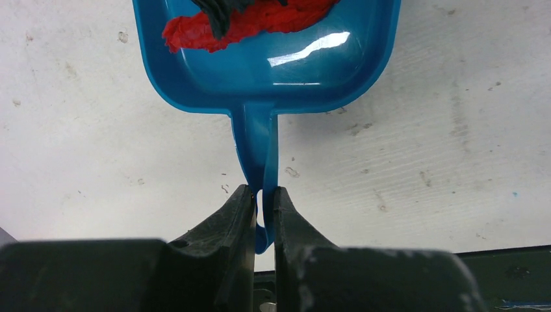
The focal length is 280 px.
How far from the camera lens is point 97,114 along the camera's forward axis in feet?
0.732

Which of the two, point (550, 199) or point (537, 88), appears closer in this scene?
point (537, 88)

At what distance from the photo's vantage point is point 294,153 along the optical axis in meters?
0.200

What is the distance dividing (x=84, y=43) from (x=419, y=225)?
27.1 cm

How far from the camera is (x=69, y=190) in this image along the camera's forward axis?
0.292m

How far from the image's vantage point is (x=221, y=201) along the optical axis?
0.246 metres

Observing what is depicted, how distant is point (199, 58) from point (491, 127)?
16.6 centimetres

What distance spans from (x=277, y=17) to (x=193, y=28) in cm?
3.9

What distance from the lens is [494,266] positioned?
0.701 ft

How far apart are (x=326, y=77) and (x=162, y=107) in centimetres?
12.7

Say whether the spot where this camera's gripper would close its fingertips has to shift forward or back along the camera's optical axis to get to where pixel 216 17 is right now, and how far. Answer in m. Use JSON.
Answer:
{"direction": "back", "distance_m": 0.035}

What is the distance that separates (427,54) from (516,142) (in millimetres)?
75

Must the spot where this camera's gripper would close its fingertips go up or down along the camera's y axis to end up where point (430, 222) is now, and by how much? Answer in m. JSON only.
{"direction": "down", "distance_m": 0.030}

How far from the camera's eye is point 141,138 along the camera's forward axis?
8.92 inches

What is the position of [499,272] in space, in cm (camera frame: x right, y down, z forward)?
(17.5, 8.7, 21.6)

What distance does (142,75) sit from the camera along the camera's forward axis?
0.634ft

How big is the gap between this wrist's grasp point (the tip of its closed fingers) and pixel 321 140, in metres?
0.062

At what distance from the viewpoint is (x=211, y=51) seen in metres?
0.137

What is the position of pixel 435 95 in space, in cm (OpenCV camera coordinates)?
(9.0, -3.6, 15.6)

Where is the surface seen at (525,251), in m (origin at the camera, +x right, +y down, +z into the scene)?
(0.181, 0.066, 0.200)

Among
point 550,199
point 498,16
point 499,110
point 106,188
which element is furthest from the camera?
point 106,188

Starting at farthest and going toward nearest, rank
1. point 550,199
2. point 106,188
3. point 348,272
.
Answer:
point 106,188 > point 550,199 > point 348,272

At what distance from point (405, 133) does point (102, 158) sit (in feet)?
0.818

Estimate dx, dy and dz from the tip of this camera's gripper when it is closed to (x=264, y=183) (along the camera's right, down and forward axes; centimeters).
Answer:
(0.1, -0.5, -1.4)

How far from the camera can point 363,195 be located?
0.207 metres

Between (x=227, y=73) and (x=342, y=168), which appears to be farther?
(x=342, y=168)

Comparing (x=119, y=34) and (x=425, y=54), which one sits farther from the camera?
(x=119, y=34)
